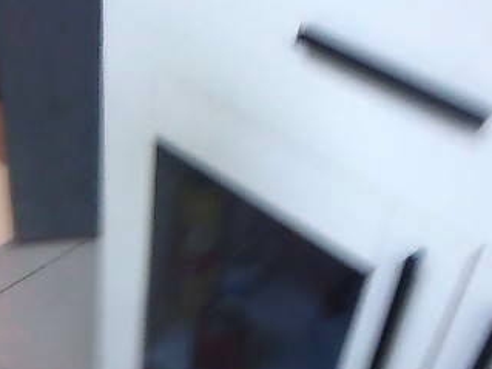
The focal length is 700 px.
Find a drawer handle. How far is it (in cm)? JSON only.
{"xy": [465, 111], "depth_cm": 44.7}
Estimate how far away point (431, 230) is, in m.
0.515
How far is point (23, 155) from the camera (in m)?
1.600
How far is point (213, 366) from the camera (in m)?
0.801
